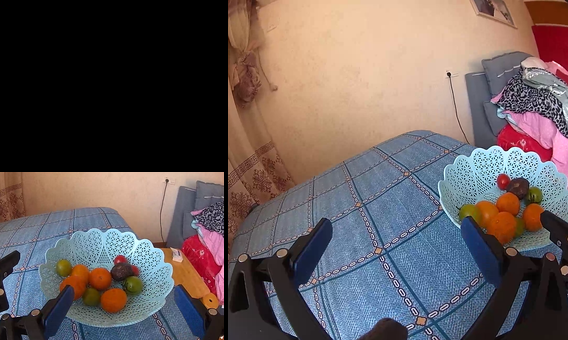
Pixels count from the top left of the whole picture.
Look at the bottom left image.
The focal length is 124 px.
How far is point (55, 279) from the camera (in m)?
0.171
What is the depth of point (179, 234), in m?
1.383
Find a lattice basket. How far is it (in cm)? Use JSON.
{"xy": [150, 272], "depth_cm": 23.0}
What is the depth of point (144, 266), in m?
0.247
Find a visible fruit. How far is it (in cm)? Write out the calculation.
Position in the image: (100, 278)
Endpoints: (89, 278), (112, 280)
Apparent span = sqrt((112 - 89)^2 + (280 - 278)^2) = 23 px
Actual span: about 3.7 cm
Distance = focal length * actual span / apparent span = 124 * 3.7 / 23 = 19.9 cm
